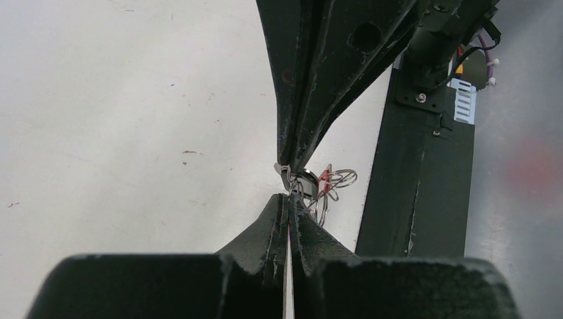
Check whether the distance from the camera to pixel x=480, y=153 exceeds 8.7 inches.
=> Yep
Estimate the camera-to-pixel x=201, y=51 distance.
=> 18.2 inches
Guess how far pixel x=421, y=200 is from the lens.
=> 15.0 inches
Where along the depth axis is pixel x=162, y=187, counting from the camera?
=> 15.2 inches
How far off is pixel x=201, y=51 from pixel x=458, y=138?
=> 15.3 inches
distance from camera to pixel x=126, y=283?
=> 1.3 inches
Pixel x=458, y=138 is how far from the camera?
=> 16.2 inches
